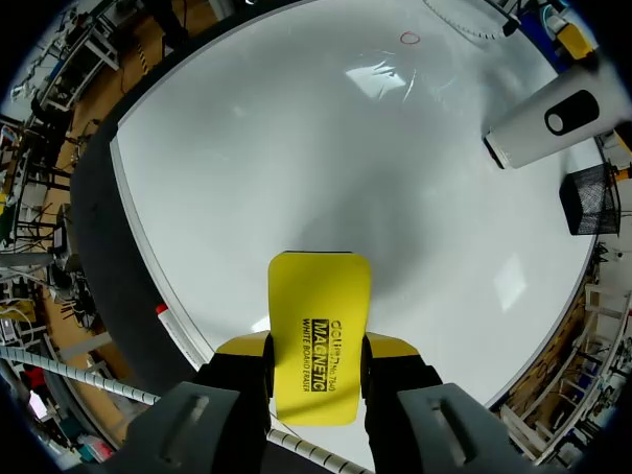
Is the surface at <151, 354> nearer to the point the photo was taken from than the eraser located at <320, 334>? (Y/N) N
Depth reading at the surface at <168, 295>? The depth is 0.166 meters.
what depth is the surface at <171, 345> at Roughly 0.164 meters from the viewpoint.
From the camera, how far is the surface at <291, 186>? Maybe 0.164 meters.
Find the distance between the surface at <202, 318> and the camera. It's about 0.164 meters away.
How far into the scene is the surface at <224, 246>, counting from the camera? It's roughly 0.165 meters from the lens.
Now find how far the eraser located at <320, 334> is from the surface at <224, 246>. My estimate is 0.110 meters.
